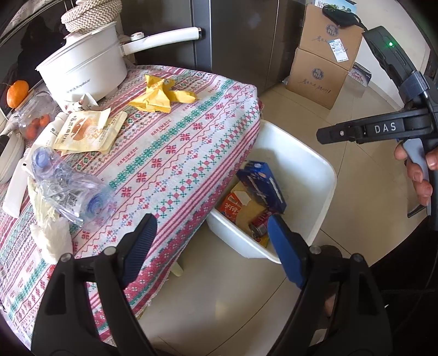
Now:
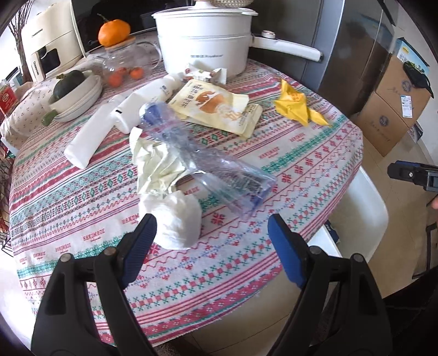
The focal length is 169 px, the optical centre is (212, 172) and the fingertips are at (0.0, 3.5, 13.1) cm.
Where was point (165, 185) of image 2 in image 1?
[50, 215]
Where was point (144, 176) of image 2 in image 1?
[37, 213]
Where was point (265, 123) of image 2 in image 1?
[129, 127]
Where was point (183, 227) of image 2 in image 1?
[50, 245]
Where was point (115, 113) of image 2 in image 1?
[23, 167]
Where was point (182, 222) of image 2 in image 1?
[49, 242]
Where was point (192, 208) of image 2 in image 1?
[56, 229]
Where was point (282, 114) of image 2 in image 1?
[147, 110]
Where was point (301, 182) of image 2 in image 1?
[158, 175]
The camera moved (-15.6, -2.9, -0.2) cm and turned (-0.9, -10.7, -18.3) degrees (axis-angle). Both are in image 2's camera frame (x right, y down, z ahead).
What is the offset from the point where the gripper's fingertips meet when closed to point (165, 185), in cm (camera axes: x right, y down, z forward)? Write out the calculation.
Same point in image 1: (50, 215)
Lens distortion: too large to triangulate
Estimated depth ~ 20.0 cm
Right of the camera ~ -5.7 cm
Down from the camera ~ 1.6 cm
Offset = (right, down, depth) - fingertips = (-5.7, 1.6, 20.0) - (0.0, 3.5, 13.1) = (-5.7, -1.9, 6.9) cm
If I closed now, would that point be between the fingertips? no
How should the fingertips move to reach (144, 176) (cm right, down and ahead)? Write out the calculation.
Same point in image 1: (37, 213)
Lens distortion: too large to triangulate
Estimated depth ~ 19.3 cm
Right of the camera ~ -8.1 cm
Down from the camera ~ 0.4 cm
Offset = (right, down, depth) - fingertips = (-8.1, 0.4, 19.3) - (0.0, 3.5, 13.1) = (-8.1, -3.1, 6.2) cm
If I closed now, would that point be between the fingertips? no
